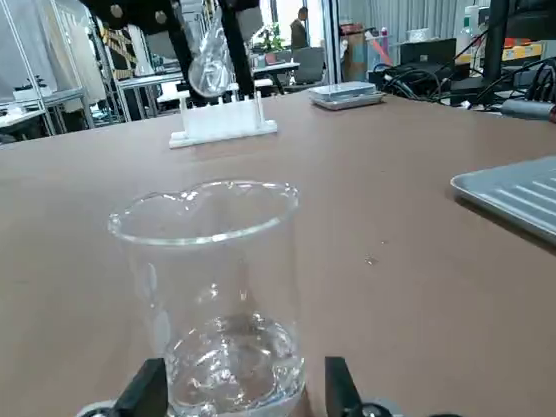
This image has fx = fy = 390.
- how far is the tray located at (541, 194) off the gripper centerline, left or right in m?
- Around 0.251 meters to the right.
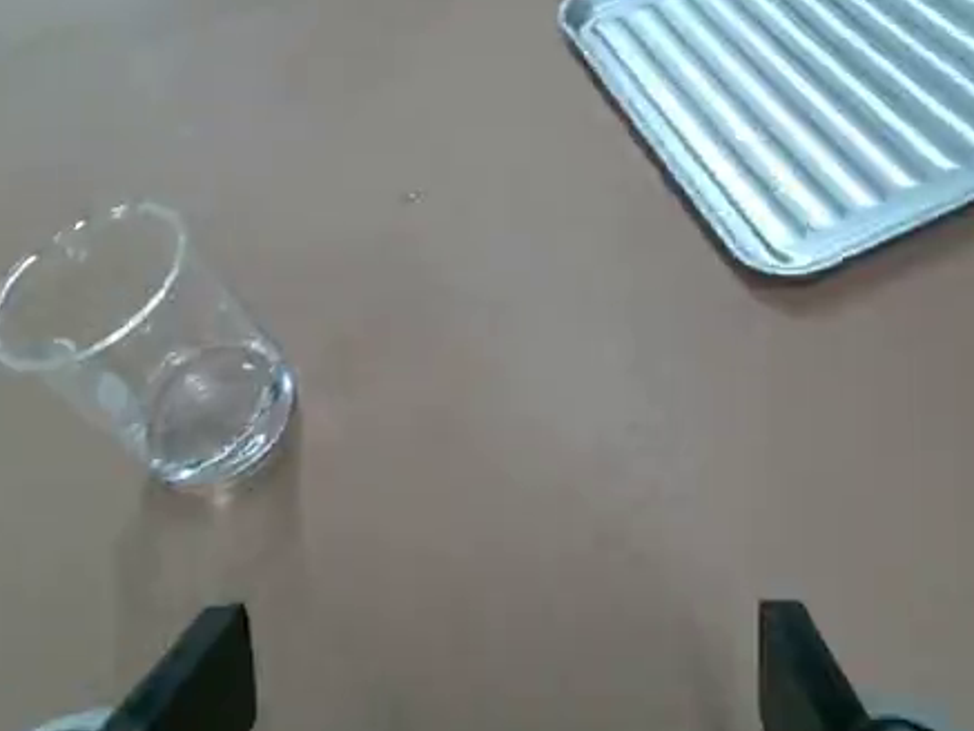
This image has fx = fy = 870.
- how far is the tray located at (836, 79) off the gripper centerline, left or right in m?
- Around 0.142 meters to the right.
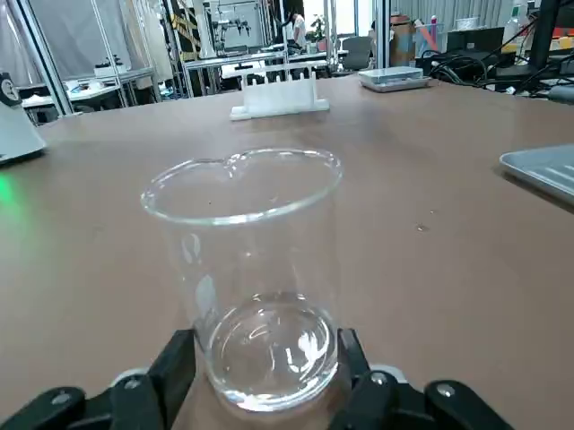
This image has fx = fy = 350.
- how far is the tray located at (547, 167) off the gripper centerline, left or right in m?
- Around 0.262 meters to the right.
